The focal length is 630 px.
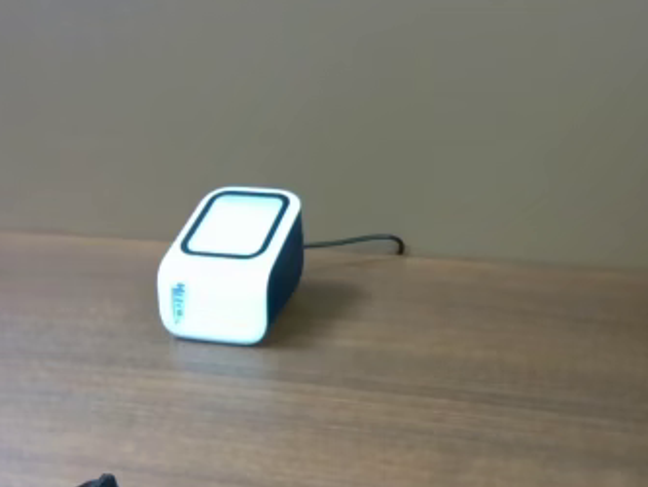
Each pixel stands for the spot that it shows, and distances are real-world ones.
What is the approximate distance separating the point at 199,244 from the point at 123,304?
11.1 centimetres

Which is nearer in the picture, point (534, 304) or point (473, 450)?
point (473, 450)

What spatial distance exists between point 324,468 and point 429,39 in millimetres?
371

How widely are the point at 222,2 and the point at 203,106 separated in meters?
0.097

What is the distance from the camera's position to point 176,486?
0.361m

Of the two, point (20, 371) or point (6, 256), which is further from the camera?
point (6, 256)

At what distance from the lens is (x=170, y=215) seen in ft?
2.299

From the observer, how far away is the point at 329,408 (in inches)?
16.31

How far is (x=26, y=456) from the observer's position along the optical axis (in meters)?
0.397

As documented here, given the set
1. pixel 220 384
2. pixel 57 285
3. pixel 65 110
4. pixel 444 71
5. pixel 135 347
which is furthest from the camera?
pixel 65 110

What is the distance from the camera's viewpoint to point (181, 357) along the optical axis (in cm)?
48.8

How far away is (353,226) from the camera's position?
0.643 metres

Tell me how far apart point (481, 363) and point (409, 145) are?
23.3 centimetres

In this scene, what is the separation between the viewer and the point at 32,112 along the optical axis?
700 millimetres

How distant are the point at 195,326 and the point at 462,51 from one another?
31.8cm

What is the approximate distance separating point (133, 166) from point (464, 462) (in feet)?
1.569

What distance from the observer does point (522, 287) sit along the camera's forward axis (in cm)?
55.1

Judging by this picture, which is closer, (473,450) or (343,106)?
(473,450)

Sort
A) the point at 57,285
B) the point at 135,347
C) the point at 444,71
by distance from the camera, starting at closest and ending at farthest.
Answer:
the point at 135,347 < the point at 444,71 < the point at 57,285

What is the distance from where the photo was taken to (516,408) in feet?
1.296

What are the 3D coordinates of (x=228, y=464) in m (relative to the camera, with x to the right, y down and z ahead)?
(-0.054, 0.129, 0.374)

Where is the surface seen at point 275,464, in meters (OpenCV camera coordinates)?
(-0.027, 0.129, 0.369)

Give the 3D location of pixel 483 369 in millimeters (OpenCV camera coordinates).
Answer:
(115, 90, 439)
